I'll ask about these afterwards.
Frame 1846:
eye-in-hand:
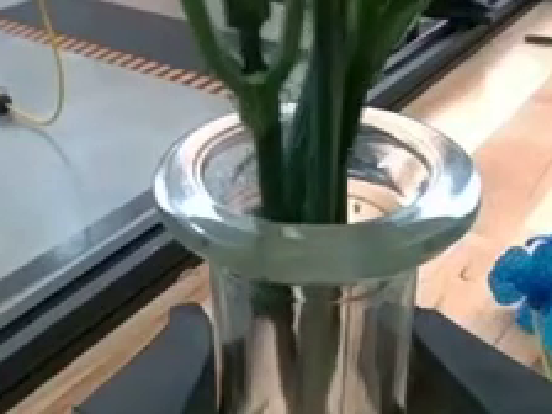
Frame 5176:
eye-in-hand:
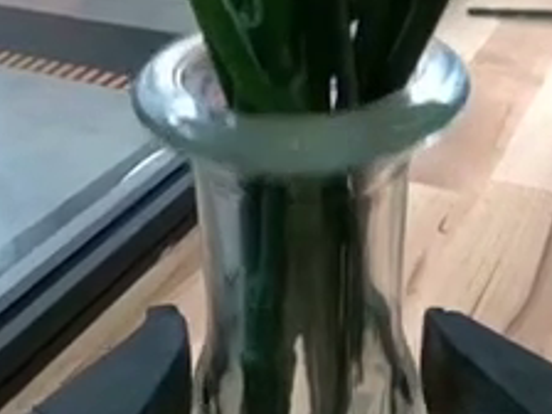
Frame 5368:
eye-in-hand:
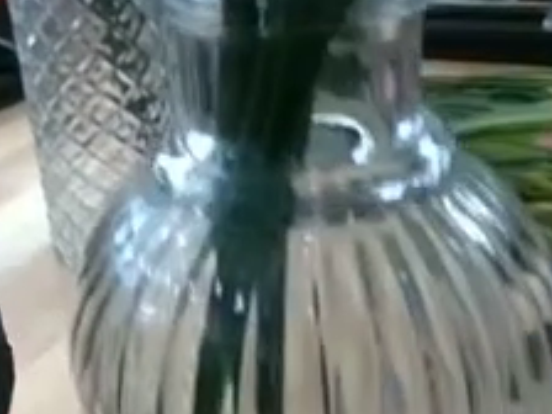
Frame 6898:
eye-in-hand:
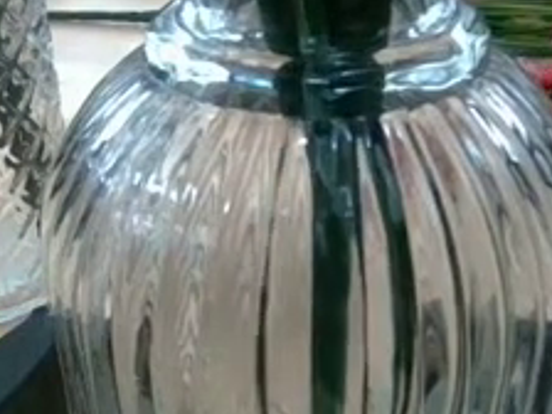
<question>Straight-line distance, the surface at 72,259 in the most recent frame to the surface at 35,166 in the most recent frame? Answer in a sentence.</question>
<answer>The straight-line distance between the surface at 72,259 in the most recent frame and the surface at 35,166 in the most recent frame is 0.123 metres.</answer>
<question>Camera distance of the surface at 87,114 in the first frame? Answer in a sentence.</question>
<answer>The estimated depth of the surface at 87,114 in the first frame from the camera is 2.587 metres.</answer>
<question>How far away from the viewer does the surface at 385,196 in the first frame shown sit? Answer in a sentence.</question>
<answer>Relative to the camera, the surface at 385,196 in the first frame shown sits at a depth of 0.090 metres.</answer>
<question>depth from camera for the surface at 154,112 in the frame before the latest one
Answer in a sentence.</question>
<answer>The distance between the lens and the surface at 154,112 in the frame before the latest one is 0.267 metres.</answer>
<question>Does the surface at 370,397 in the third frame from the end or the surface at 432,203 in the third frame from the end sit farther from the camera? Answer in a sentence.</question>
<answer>In terms of distance to the camera, between the surface at 370,397 in the third frame from the end and the surface at 432,203 in the third frame from the end the larger belongs to the surface at 432,203 in the third frame from the end.</answer>
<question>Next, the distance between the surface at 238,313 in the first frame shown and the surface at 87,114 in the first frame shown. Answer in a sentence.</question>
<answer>From the surface at 238,313 in the first frame shown to the surface at 87,114 in the first frame shown it is 2.596 metres.</answer>
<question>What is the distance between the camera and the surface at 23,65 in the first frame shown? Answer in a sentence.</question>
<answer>The scene depth at the surface at 23,65 in the first frame shown is 2.953 metres.</answer>
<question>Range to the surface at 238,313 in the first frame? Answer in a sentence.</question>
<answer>By my estimate, the surface at 238,313 in the first frame is 0.086 metres from the camera.</answer>
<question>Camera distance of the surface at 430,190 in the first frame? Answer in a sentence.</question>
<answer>Along the camera's viewing axis, the surface at 430,190 in the first frame is 0.085 metres out.</answer>
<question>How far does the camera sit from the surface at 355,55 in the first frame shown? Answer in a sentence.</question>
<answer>Measured from the camera, the surface at 355,55 in the first frame shown is 0.073 metres away.</answer>
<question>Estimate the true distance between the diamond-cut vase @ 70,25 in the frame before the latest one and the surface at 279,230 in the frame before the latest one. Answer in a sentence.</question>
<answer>In the real scene, the diamond-cut vase @ 70,25 in the frame before the latest one and the surface at 279,230 in the frame before the latest one are separated by 0.190 metres, point to point.</answer>
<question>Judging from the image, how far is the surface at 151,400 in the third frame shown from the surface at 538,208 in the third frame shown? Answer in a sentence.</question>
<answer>distance from the surface at 151,400 in the third frame shown to the surface at 538,208 in the third frame shown is roughly 0.205 metres</answer>
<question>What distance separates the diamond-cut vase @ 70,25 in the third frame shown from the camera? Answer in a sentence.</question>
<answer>The range from the camera to the diamond-cut vase @ 70,25 in the third frame shown is 0.249 metres.</answer>
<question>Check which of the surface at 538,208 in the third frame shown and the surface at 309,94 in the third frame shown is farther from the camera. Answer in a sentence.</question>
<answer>In terms of distance to the camera, between the surface at 538,208 in the third frame shown and the surface at 309,94 in the third frame shown the larger belongs to the surface at 538,208 in the third frame shown.</answer>
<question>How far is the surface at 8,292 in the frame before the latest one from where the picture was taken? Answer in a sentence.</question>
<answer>The distance from the camera to the surface at 8,292 in the frame before the latest one is 0.273 metres.</answer>
